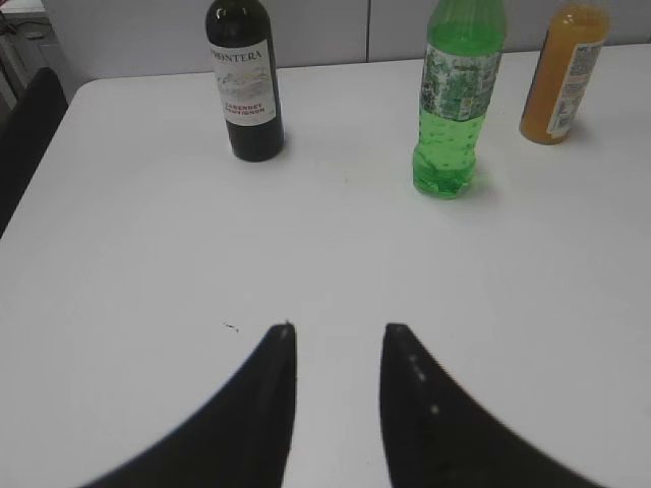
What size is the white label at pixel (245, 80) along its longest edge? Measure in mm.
80

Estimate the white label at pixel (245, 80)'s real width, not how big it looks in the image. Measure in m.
0.055

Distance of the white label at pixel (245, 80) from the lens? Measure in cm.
48.4

